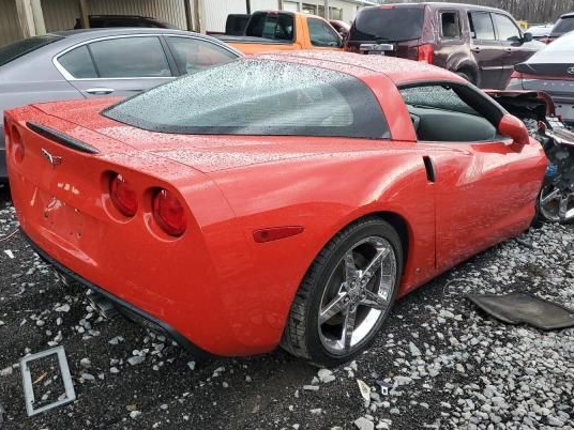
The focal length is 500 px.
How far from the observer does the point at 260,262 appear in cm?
179

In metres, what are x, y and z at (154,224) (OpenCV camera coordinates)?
(-0.46, 0.03, 1.74)

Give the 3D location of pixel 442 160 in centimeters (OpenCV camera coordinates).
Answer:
(80, -28, 259)

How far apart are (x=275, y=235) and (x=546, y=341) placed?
172 centimetres

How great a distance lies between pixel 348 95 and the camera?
2432mm

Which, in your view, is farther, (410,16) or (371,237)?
(410,16)

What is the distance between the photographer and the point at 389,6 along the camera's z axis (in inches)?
319

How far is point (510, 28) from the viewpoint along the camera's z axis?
9661 mm

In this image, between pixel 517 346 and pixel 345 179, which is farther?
pixel 517 346

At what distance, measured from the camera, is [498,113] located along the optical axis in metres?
3.14

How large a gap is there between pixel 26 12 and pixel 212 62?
2964mm

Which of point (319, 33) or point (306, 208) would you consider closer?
point (306, 208)

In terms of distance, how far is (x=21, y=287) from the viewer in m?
2.95

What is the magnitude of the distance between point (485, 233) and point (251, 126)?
1693 mm

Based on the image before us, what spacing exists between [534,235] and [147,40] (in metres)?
3.87

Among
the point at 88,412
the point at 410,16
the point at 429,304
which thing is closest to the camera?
the point at 88,412

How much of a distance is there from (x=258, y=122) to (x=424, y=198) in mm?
897

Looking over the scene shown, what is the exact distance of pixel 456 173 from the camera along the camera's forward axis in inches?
105

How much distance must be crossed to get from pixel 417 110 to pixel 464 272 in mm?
1119

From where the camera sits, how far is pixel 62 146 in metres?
2.02

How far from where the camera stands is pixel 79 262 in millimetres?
2018

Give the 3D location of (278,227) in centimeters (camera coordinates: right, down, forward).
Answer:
(-3, 4, 182)

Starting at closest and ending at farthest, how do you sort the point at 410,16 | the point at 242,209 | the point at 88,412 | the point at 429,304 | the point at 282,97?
the point at 242,209 < the point at 88,412 < the point at 282,97 < the point at 429,304 < the point at 410,16
